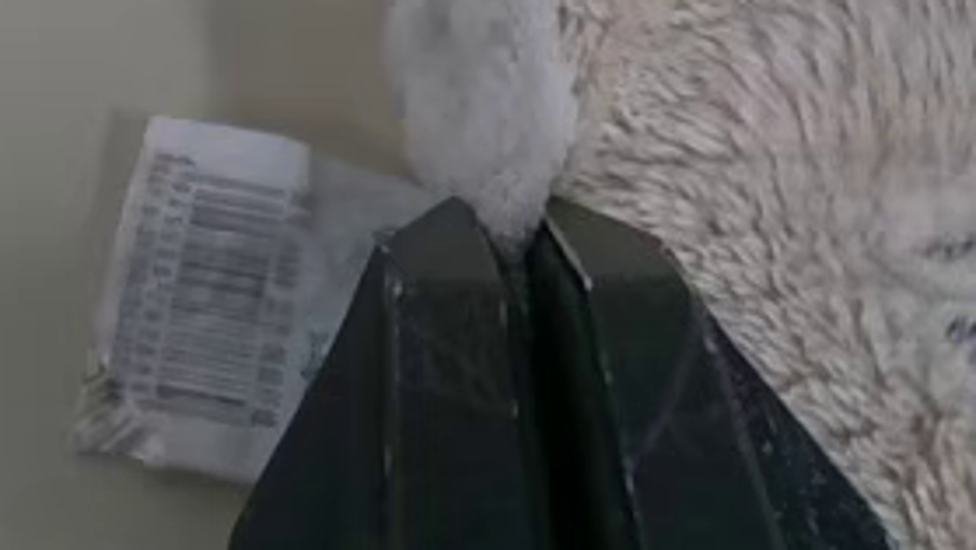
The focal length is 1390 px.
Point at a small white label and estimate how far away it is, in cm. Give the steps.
Position in the image: (208, 289)
Edges: (207, 469), (292, 140)
Apparent span = √((292 - 207)² + (469 - 140)²) = 340 px
True span ≈ 2.5 cm
Depth = focal length × true span / apparent span = 1390 × 2.5 / 340 = 10.2 cm
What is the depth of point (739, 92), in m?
0.10
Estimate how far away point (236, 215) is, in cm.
10.3
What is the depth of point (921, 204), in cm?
10.3
